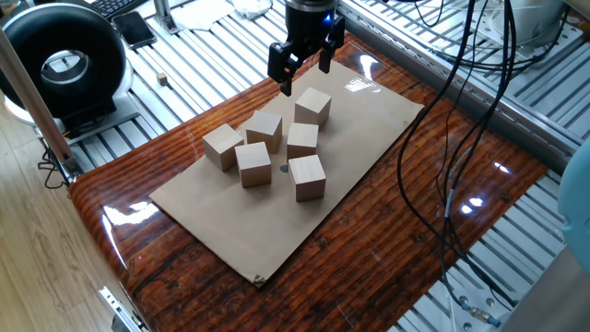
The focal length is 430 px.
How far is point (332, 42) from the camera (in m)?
0.730
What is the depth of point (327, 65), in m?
0.744
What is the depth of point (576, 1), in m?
0.358
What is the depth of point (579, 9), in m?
0.364
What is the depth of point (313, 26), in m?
0.618
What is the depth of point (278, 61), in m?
0.646
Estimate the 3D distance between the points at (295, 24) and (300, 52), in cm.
5.2
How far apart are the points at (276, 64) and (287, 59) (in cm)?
3.3
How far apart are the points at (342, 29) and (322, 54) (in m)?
0.058
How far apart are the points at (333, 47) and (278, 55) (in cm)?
13.0
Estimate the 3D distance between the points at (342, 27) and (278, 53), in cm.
13.3
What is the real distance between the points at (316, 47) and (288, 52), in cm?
4.7
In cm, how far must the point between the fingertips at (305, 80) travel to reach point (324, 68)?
4.3
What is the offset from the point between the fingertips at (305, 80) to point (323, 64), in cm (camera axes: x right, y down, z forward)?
3.1, -3.1, 0.8
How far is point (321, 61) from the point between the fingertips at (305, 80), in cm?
4.6
